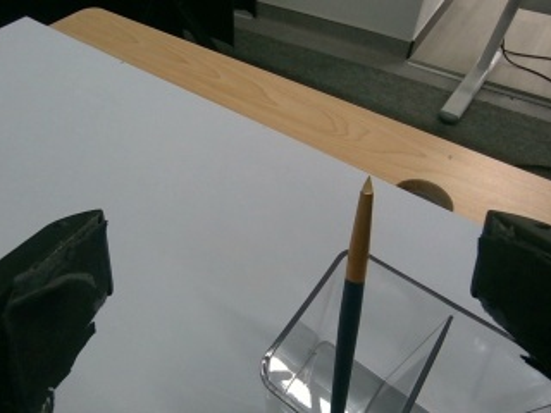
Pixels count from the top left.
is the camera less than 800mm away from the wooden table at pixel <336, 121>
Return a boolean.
true
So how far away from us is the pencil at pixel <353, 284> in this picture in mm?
141mm
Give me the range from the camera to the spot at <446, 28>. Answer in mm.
1672mm
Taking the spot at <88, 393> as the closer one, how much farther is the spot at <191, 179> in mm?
99mm
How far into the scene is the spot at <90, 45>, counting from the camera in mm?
473mm
